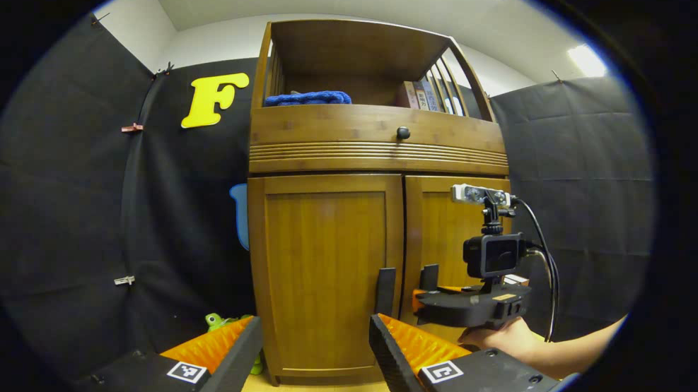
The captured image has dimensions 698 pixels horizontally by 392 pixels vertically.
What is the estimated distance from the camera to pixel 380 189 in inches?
16.69

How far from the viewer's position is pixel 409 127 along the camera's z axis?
44.2 centimetres

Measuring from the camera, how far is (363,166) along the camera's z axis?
0.42m

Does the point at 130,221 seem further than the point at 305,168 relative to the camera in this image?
Yes

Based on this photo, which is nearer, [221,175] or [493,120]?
[493,120]

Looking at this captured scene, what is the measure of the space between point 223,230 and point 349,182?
0.65 meters

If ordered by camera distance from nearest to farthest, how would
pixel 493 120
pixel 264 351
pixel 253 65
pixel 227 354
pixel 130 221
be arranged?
pixel 227 354 → pixel 264 351 → pixel 493 120 → pixel 130 221 → pixel 253 65

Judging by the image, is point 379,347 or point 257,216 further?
point 257,216

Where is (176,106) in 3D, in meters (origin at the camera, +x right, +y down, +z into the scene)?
(-0.774, -0.508, 0.750)

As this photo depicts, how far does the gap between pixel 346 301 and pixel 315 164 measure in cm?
31.0

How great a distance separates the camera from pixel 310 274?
396mm

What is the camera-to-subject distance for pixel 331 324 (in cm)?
39.6

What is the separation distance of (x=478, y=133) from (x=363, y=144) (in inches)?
11.47

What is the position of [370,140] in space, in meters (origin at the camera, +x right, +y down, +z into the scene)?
(0.043, -0.122, 0.429)

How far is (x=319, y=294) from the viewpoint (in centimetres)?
39.6

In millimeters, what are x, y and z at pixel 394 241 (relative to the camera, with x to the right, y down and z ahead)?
(90, 99, 422)

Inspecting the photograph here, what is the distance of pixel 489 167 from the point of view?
1.478 ft

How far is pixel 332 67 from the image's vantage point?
2.618ft

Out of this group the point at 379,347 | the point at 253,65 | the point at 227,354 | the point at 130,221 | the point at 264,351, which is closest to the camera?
the point at 227,354

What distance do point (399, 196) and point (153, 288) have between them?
3.509ft

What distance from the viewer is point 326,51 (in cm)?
67.8

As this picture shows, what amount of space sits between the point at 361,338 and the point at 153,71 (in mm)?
1619

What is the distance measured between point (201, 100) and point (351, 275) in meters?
1.03
